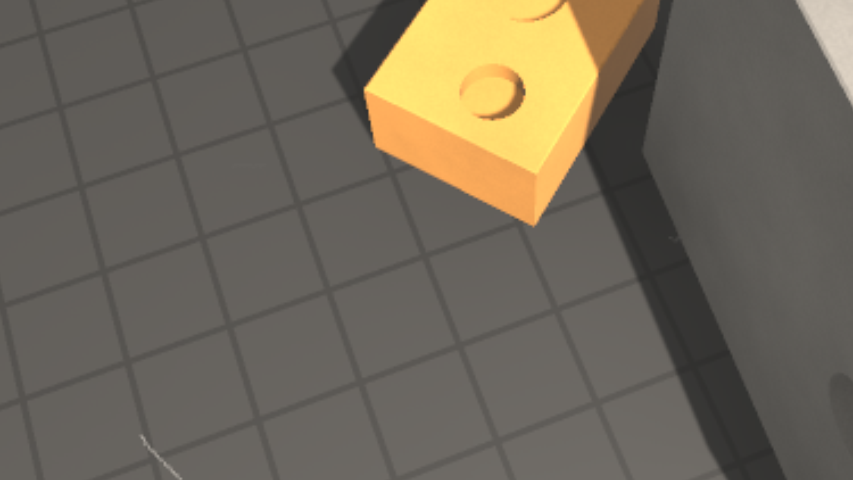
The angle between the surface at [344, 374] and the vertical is 90°.
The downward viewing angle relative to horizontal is 66°.
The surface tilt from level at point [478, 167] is 90°.
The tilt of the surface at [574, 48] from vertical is 90°.
